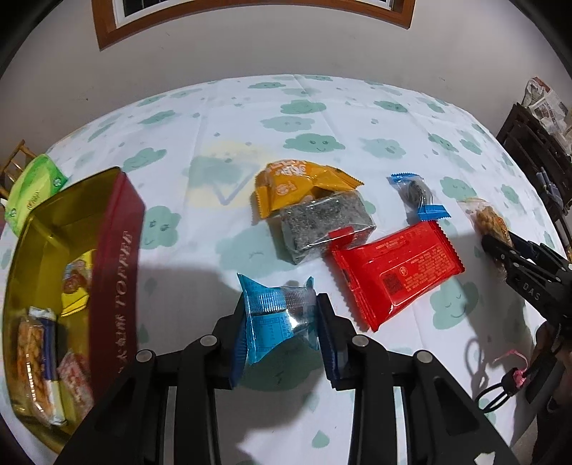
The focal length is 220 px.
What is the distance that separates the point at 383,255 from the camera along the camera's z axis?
0.480ft

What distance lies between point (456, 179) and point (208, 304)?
31.8 centimetres

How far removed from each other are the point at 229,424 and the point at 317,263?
0.127 metres

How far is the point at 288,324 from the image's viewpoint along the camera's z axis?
0.333 feet

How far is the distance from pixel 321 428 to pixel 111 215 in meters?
0.199

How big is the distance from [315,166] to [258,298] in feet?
0.387

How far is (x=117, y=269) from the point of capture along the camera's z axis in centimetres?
11.8

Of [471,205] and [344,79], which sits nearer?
[471,205]

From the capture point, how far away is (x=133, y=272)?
14.0 cm

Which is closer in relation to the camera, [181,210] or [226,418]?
[226,418]

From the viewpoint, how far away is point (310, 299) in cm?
11.0

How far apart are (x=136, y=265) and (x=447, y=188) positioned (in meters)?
0.335

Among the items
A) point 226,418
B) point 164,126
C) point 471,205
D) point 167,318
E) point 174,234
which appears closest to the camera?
point 226,418

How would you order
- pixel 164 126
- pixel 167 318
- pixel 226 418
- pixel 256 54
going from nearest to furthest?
1. pixel 226 418
2. pixel 167 318
3. pixel 164 126
4. pixel 256 54

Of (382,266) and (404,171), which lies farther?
(404,171)

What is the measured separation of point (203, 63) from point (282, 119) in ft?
2.477

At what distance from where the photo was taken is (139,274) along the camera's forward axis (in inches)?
5.78

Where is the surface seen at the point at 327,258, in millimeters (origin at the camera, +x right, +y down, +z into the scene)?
(31, 11, 158)

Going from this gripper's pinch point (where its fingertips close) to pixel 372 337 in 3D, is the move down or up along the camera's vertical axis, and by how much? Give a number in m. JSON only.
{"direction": "down", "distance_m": 0.029}

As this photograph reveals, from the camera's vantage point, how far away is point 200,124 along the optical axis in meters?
0.251

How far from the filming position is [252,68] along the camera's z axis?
68.8cm

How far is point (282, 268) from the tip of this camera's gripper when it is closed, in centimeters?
3.0

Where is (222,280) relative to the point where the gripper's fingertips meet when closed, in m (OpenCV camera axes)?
(-0.044, -0.008, 0.018)

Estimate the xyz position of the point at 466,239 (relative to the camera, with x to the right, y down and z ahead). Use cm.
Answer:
(19.0, -0.3, 17.3)

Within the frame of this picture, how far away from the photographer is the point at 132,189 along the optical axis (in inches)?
6.09

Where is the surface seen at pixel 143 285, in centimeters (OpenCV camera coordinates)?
(-11.0, 3.2, 14.3)

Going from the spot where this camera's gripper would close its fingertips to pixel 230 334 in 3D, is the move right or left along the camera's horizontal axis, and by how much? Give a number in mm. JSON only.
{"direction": "left", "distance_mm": 21}
